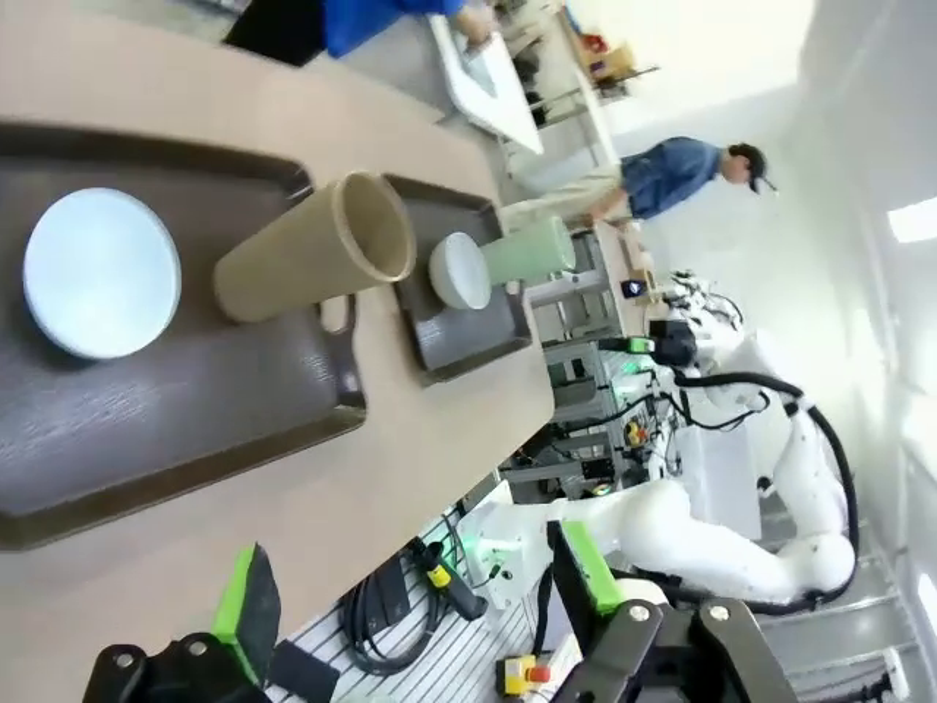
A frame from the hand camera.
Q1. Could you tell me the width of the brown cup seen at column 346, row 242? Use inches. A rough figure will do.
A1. From the image, the width of the brown cup seen at column 346, row 242 is estimated at 3in.

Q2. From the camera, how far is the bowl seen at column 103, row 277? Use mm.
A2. The bowl seen at column 103, row 277 sits 307mm from the camera.

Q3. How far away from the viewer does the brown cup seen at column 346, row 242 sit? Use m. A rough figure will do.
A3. Measured from the camera, the brown cup seen at column 346, row 242 is 0.34m away.

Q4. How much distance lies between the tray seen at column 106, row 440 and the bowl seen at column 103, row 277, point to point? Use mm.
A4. The actual distance between the tray seen at column 106, row 440 and the bowl seen at column 103, row 277 is close to 113mm.

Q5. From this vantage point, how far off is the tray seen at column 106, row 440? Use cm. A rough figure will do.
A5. The camera is separated from the tray seen at column 106, row 440 by 31cm.

